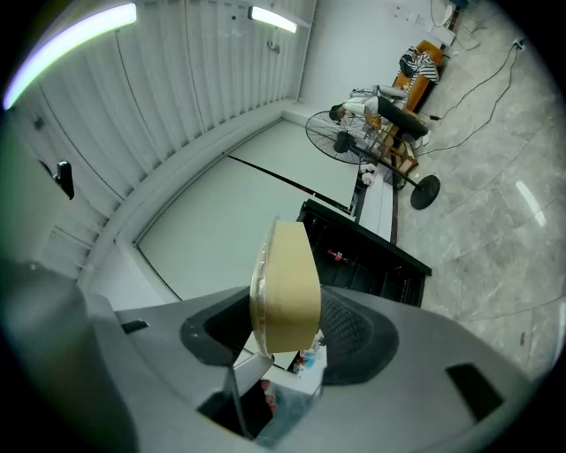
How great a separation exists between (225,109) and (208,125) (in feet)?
1.35

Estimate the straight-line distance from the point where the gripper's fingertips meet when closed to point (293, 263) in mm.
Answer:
24

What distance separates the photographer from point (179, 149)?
4.650 ft

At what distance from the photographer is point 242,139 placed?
208.1cm

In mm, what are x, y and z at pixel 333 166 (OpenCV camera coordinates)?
(756, -896, 1943)

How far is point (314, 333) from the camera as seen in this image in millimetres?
96

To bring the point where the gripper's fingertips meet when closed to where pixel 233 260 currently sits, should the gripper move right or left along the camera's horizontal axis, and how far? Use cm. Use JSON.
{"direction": "left", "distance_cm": 49.5}

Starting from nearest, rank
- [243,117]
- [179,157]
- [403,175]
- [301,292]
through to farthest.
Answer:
[301,292] < [403,175] < [179,157] < [243,117]

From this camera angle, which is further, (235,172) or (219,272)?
(235,172)

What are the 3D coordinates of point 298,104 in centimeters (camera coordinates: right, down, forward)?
(33.8, -317.6, 286.3)

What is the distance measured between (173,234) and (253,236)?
93.7 cm

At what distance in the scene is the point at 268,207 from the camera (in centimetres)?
148.3

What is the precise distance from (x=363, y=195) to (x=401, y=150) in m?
1.06

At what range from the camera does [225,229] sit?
1.33 m

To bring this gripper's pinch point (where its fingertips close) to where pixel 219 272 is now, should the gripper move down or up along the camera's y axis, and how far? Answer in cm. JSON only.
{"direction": "down", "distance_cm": 40.9}

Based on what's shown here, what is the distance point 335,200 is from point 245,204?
109.6cm

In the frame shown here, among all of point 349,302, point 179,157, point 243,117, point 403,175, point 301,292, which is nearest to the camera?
point 349,302

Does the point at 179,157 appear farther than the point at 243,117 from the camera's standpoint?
No

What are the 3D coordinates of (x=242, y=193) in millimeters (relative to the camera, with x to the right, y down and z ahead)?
(-521, -368, 1552)

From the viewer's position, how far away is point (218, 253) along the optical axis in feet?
3.98

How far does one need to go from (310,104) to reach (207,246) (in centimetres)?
410.6

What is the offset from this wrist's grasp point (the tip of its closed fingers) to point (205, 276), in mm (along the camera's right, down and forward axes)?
(-749, 446, 995)

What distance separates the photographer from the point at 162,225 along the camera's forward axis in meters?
1.27

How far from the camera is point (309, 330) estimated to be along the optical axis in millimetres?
95

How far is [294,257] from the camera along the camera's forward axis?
116 mm

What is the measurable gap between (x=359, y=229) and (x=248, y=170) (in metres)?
1.58

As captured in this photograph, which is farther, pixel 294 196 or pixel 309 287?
pixel 294 196
